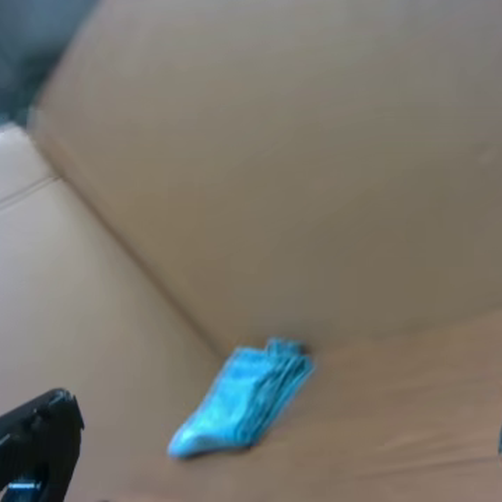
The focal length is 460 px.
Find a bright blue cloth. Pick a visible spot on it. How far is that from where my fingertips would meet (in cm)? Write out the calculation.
Where the fingertips would meet: at (290, 414), depth ≈ 9.5 cm
Bright blue cloth: at (262, 376), depth ≈ 85.1 cm
Forward = object depth - fingertip depth = 85.1 - 9.5 = 75.6 cm
Right of the fingertips ≈ -5.4 cm
Down from the fingertips ≈ 20.6 cm
Straight-line distance = √(forward² + right² + down²) = √(75.6² + (-5.4)² + 20.6²) = 78.5 cm
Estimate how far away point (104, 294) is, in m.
1.07
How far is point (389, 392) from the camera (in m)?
0.66
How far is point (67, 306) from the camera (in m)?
1.01
